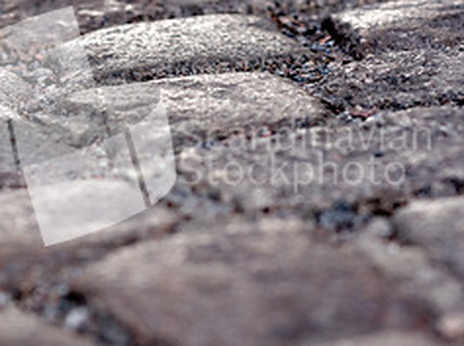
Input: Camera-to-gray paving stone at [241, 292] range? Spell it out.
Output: seventy-four centimetres
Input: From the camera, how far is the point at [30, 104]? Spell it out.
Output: eighty-five centimetres
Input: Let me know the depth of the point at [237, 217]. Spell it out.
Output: seventy-seven centimetres
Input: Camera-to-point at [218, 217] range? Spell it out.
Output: seventy-eight centimetres
